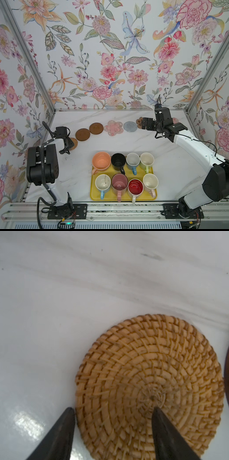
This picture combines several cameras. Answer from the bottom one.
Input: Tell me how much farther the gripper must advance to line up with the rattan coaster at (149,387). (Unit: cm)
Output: 1.3 centimetres
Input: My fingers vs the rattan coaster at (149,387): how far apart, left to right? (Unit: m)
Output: 0.025 metres right
